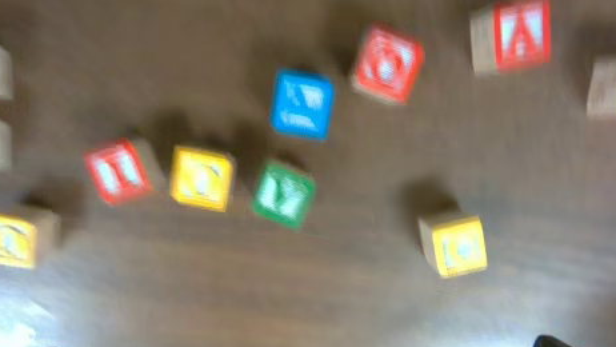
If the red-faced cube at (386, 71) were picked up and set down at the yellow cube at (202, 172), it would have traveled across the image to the left.
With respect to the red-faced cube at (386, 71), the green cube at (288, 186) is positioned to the left in the frame.
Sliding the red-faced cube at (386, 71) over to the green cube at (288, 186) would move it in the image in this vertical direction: down.
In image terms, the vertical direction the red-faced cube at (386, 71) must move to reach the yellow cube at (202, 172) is down.
